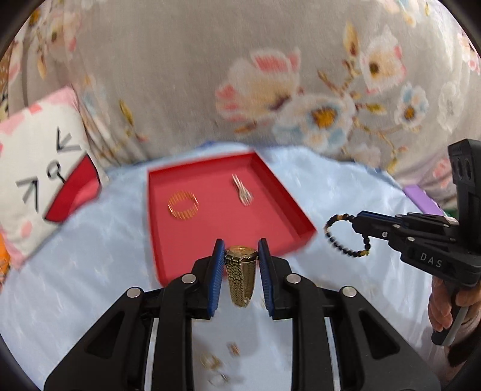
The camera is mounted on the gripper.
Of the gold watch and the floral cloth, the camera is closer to the gold watch.
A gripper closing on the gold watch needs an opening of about 1.9 cm.
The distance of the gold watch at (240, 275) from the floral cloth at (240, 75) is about 36.0 cm.
